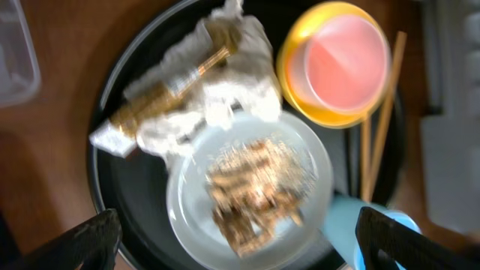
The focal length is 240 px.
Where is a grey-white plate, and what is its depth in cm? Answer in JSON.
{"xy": [200, 238], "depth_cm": 26.6}
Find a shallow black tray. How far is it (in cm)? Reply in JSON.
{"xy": [127, 180], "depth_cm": 24.5}
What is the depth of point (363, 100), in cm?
20.2
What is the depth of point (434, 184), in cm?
34.0
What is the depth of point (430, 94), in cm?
33.4
